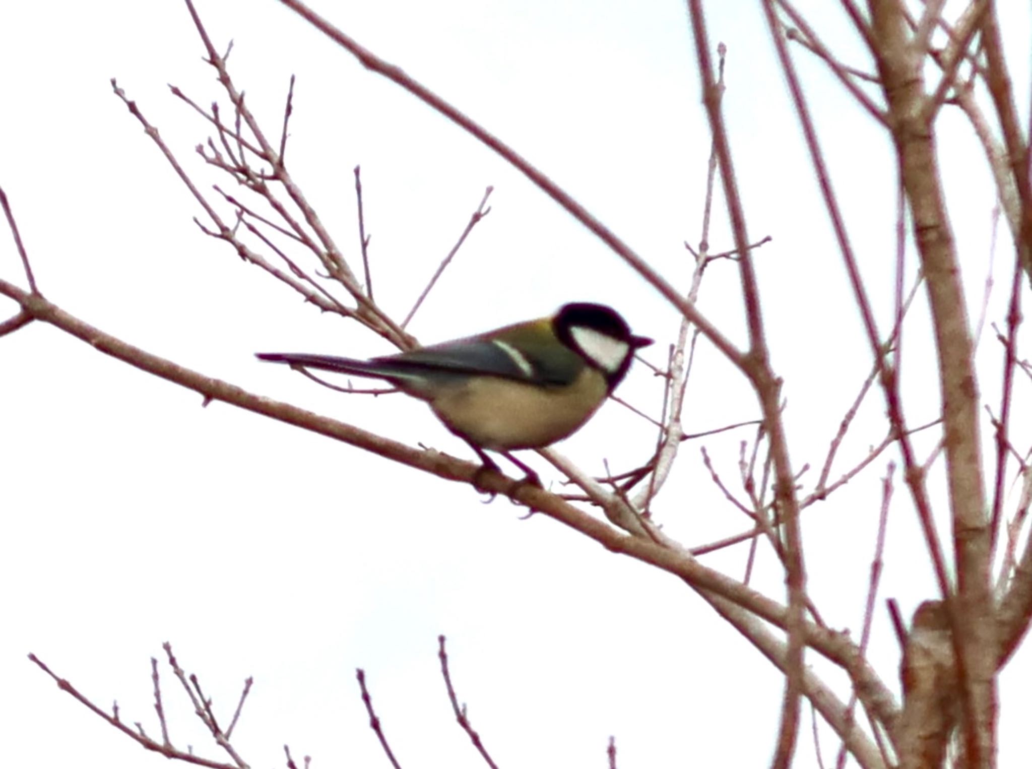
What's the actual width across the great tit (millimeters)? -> 53
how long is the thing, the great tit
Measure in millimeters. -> 135
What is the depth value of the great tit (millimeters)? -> 724
